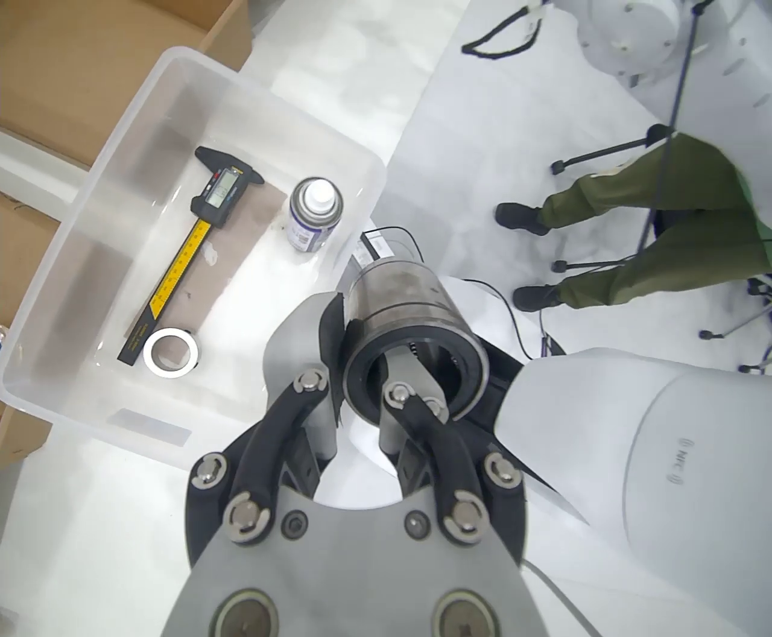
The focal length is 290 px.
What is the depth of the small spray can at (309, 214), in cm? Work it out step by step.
Real size ≈ 4.3 cm
Opposite edges: (288, 212), (340, 218)
Size in pixels = √((340 − 288)² + (218 − 212)²) = 52 px
Depth = focal length × real size ÷ size in pixels = 290 × 4.3 ÷ 52 = 24.0 cm
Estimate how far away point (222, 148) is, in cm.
30.3
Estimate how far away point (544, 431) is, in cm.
34.7
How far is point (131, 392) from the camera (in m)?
0.28
